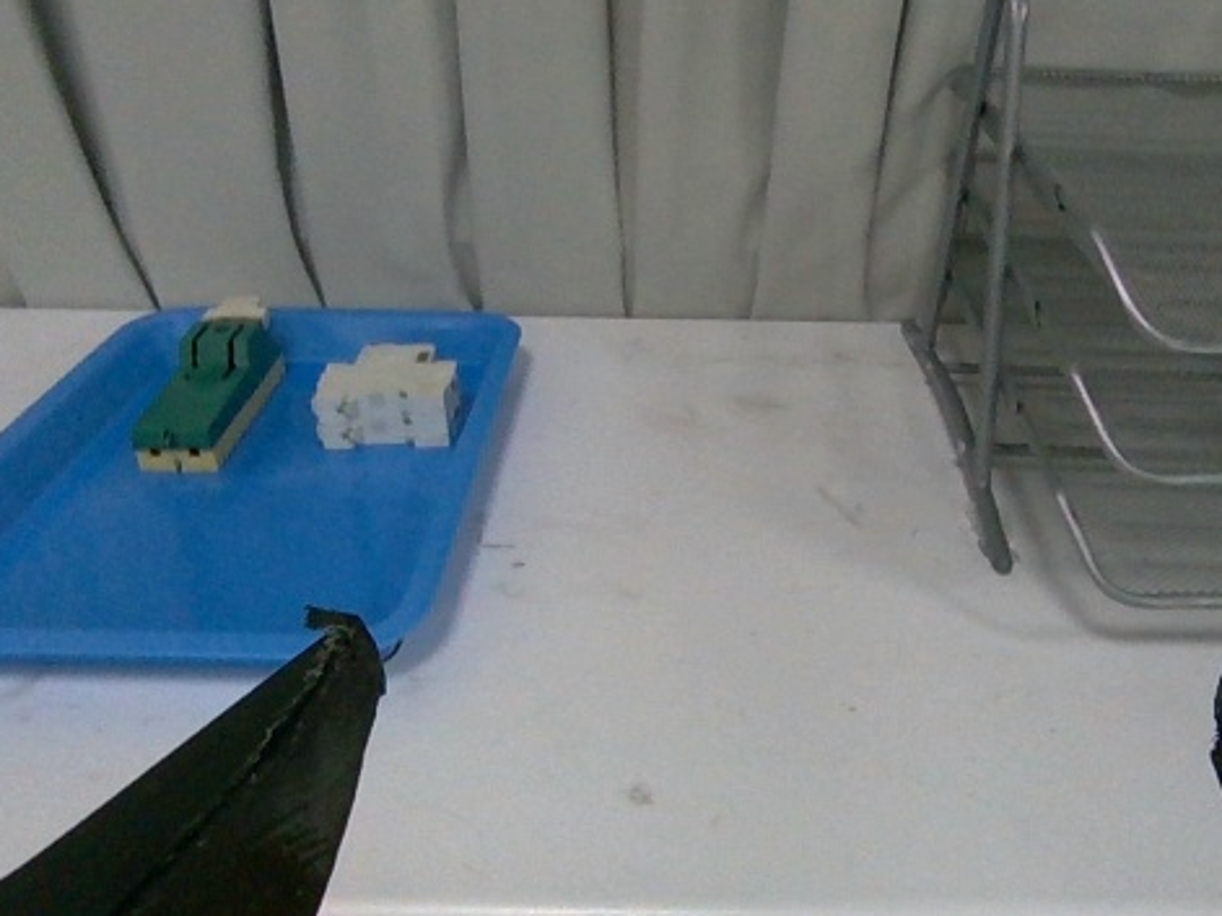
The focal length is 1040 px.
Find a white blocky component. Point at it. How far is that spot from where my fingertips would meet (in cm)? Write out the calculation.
Where the fingertips would meet: at (777, 638), depth ~ 10.2 cm
White blocky component: at (395, 393), depth ~ 60.3 cm
Forward = object depth - fingertip depth = 60.3 - 10.2 = 50.1 cm
Right of the fingertips ~ -17.8 cm
Down from the fingertips ~ -3.7 cm
Total distance = sqrt(forward**2 + right**2 + down**2) = sqrt(50.1**2 + (-17.8)**2 + (-3.7)**2) = 53.3 cm
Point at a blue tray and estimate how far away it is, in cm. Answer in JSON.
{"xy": [50, 554], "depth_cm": 52.7}
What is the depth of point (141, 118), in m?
0.679
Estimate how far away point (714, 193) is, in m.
0.722
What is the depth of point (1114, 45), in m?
0.638
